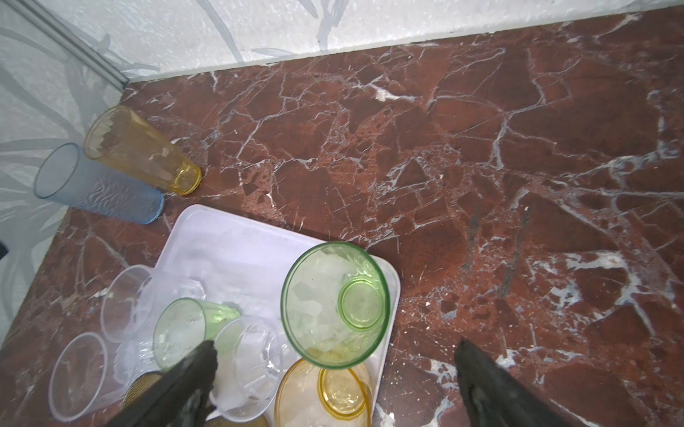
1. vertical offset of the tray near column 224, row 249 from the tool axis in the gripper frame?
down 13.1cm
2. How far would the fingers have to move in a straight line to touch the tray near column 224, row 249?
33.9cm
